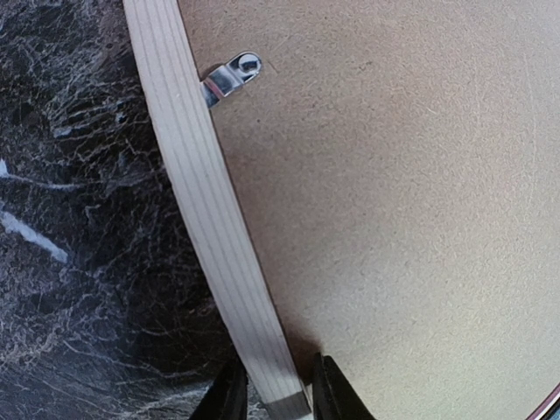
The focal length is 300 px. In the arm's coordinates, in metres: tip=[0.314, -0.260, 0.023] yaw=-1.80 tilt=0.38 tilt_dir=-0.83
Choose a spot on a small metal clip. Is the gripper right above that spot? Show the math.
Small metal clip: pixel (232, 74)
Going straight down, the gripper lands at: (279, 370)
Error right in the picture ≈ -0.012 m
Error up in the picture ≈ 0.096 m
Picture right, in the arm's axes = (cos(yaw), sin(yaw)) = (cos(-1.80), sin(-1.80)) = (-0.227, -0.974)
Picture up, in the arm's axes = (-sin(yaw), cos(yaw)) = (0.974, -0.227)
Move = error right × picture right + error up × picture up = -0.012 × (-0.227, -0.974) + 0.096 × (0.974, -0.227) = (0.096, -0.010) m
Goal = tip + move = (0.314, -0.260) + (0.096, -0.010) = (0.410, -0.270) m
Distance to move = √(0.096² + (-0.010)²) = 0.097 m
Lined up (within 0.02 m)? 0.097 ≥ 0.02, so no
